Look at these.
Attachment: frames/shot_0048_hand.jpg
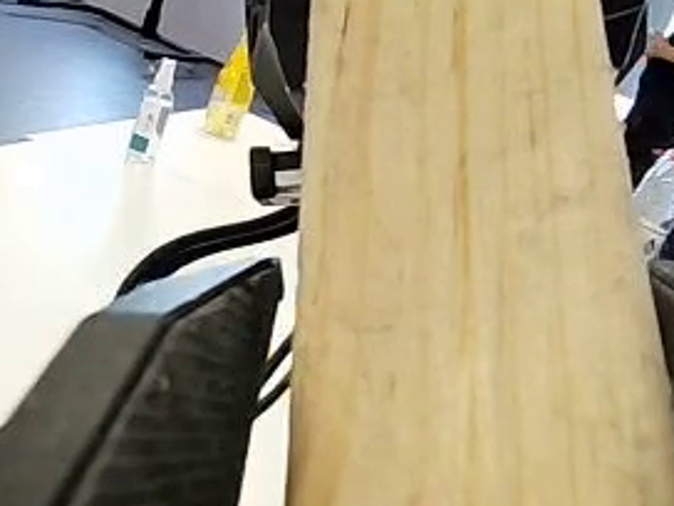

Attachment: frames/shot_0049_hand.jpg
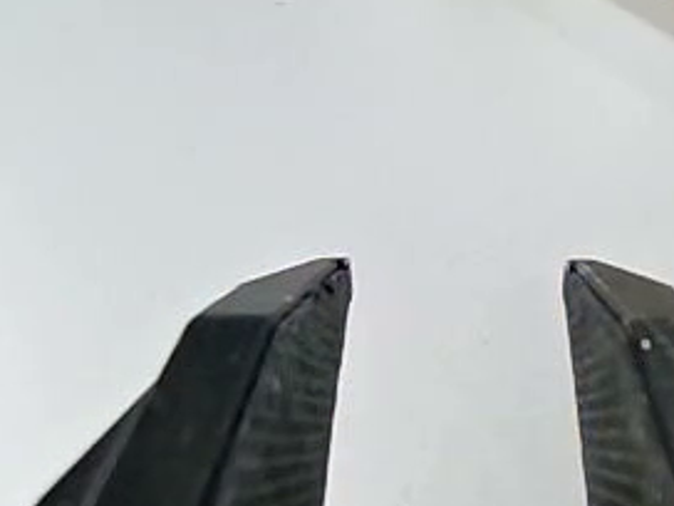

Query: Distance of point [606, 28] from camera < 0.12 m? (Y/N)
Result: N
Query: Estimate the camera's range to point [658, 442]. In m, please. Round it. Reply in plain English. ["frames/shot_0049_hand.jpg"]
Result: The distance between the lens and point [658, 442] is 0.06 m.
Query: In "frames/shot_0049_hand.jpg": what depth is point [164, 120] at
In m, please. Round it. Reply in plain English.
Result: As far as I can tell, point [164, 120] is 0.19 m from the camera.
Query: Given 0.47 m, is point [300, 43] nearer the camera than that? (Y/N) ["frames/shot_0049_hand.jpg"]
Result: Y
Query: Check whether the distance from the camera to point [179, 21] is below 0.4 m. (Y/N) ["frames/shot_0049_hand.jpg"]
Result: Y
